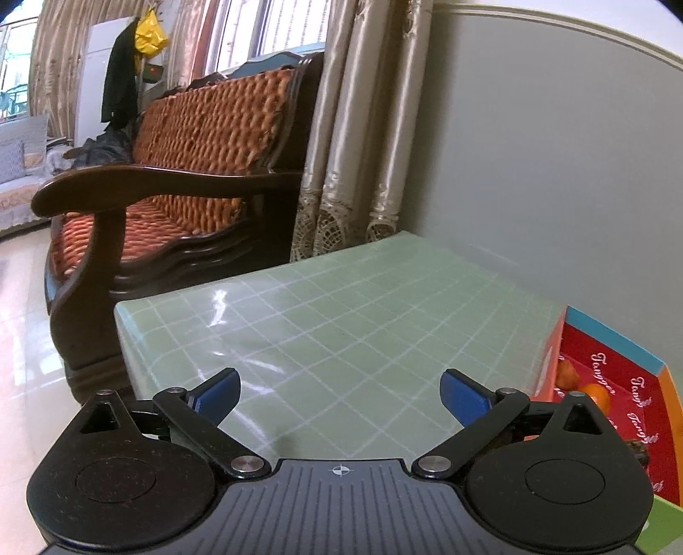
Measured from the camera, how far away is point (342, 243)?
0.628 meters

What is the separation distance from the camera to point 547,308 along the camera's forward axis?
1.374 ft

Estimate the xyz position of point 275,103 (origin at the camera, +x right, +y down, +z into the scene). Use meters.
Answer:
(-0.154, -0.457, 0.651)

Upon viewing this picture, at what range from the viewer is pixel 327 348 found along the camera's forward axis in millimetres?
259

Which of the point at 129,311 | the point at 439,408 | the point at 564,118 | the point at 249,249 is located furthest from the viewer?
the point at 249,249

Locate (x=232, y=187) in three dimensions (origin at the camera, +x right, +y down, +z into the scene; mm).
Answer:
(-208, -208, 566)

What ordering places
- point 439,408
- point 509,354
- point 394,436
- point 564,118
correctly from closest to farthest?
point 394,436 < point 439,408 < point 509,354 < point 564,118

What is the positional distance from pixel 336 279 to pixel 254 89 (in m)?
0.676

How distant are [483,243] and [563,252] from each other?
16.0 cm

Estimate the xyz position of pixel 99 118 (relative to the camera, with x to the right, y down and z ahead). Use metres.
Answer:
(-1.502, -1.104, 1.328)

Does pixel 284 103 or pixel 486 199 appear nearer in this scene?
pixel 486 199

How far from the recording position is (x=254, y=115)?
2.284 feet

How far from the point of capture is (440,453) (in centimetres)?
6.4

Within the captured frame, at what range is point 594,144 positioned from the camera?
36.6 cm

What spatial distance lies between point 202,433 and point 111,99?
87.65 inches

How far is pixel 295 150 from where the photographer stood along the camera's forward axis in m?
0.671

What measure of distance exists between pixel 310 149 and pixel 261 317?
429mm

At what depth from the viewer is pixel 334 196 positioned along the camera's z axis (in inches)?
23.15

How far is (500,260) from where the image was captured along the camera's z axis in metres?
0.548

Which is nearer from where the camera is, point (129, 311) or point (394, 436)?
point (394, 436)

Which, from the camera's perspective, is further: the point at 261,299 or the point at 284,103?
the point at 284,103

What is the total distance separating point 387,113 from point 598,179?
0.419m

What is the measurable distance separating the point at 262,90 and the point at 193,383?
0.771 meters
